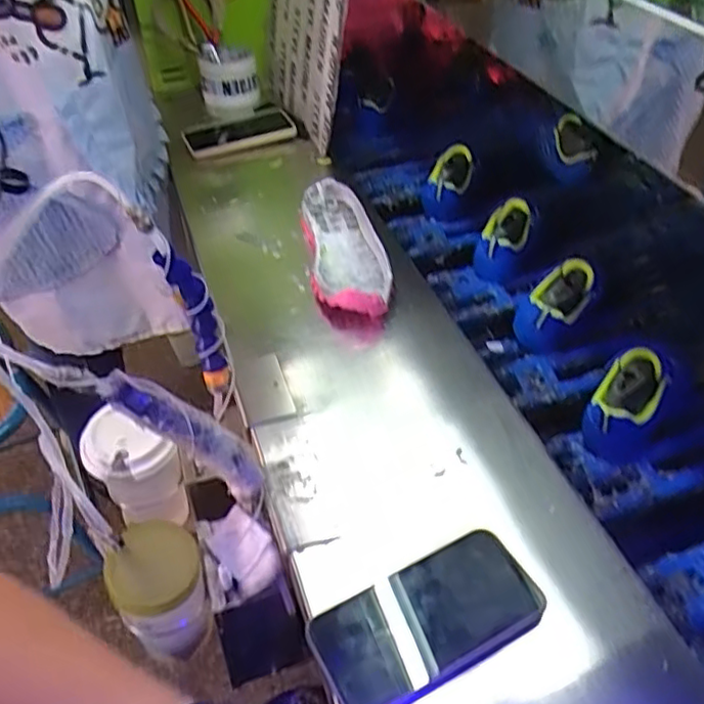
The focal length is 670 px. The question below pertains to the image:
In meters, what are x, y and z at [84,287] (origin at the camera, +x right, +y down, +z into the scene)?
(-0.370, -0.090, 0.921)

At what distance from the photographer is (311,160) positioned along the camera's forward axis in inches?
42.42

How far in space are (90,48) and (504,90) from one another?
81.5cm

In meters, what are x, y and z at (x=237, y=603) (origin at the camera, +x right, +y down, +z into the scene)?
(-0.095, 0.208, 0.552)

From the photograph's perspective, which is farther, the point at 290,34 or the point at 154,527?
the point at 290,34

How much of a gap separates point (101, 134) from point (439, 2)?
0.953 metres

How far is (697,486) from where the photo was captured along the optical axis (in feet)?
2.050

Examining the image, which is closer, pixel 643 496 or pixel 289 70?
pixel 643 496

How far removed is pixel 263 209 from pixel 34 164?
0.370 m

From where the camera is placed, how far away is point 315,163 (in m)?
1.074

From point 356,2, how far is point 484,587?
1.658 m

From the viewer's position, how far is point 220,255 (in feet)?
3.754

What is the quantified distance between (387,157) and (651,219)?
0.448 meters

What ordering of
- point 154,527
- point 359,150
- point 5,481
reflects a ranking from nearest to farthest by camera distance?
point 154,527
point 359,150
point 5,481

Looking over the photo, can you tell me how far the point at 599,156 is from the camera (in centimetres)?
103.2

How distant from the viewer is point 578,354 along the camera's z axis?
751 mm

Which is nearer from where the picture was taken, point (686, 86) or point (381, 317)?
point (381, 317)

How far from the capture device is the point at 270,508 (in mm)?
546

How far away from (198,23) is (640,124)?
77.2cm

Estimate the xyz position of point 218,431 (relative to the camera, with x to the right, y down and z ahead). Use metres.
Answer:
(-0.105, 0.062, 0.523)

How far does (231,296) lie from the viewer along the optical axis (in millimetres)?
1218

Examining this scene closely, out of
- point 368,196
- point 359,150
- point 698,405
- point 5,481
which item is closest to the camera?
point 698,405

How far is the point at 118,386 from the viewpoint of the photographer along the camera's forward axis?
467 millimetres
